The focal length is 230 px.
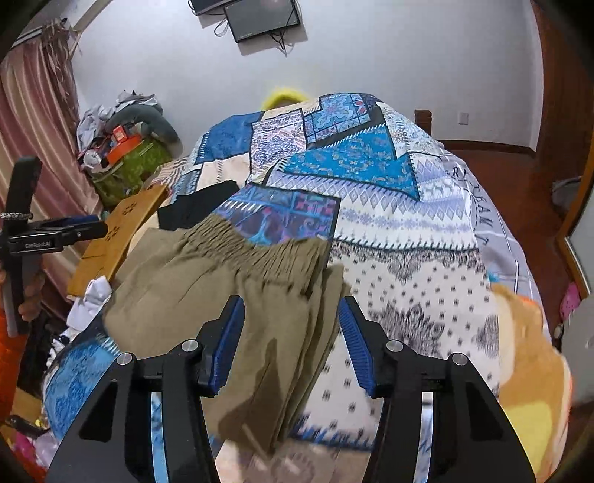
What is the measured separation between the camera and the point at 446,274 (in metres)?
0.243

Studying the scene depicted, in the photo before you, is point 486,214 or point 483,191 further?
point 483,191

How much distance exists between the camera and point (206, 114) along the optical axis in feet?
4.448

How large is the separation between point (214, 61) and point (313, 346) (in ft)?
5.350

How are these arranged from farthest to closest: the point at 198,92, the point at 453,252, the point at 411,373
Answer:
the point at 198,92, the point at 453,252, the point at 411,373

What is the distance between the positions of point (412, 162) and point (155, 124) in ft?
5.487

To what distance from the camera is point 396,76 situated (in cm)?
102.4

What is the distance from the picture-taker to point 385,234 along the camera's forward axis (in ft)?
1.076

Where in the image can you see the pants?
(267, 322)

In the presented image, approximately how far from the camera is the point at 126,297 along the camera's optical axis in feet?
0.674

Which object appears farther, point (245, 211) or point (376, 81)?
point (376, 81)

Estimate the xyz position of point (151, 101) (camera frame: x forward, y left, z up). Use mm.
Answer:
(1203, 1019, 1065)

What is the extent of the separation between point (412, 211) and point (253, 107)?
138.0cm

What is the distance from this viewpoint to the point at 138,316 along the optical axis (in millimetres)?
179

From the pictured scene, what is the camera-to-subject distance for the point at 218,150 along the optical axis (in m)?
0.672

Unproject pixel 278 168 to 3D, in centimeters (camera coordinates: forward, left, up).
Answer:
(39.0, 2.0, 13.7)

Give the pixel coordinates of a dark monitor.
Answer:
(259, 14)

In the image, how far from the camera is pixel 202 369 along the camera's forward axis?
67 mm

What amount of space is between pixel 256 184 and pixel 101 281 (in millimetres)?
520
